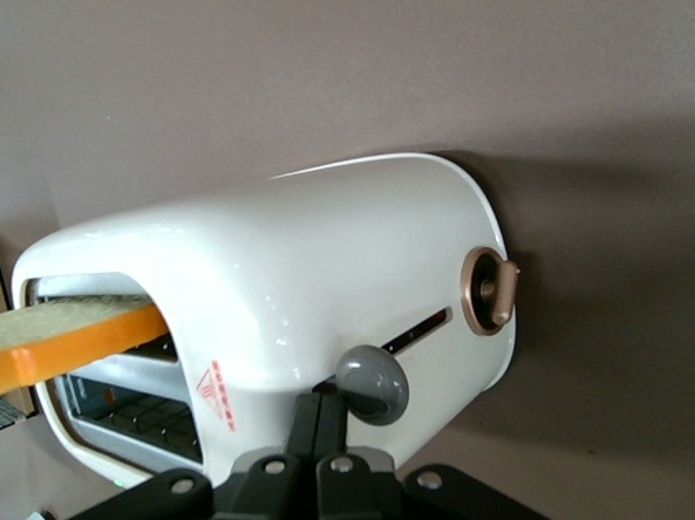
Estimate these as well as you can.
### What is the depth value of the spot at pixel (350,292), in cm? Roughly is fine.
Around 18 cm.

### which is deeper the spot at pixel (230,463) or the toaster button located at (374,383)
The spot at pixel (230,463).

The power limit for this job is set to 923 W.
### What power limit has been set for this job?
The power limit is set to 923 W.

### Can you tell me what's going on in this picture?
A black gripper is at the grey lever of a white toaster that has an orange-edged, bread-like slice sticking out of one slot.

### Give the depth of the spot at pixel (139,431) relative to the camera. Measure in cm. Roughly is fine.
Around 26 cm.

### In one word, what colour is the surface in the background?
Grey

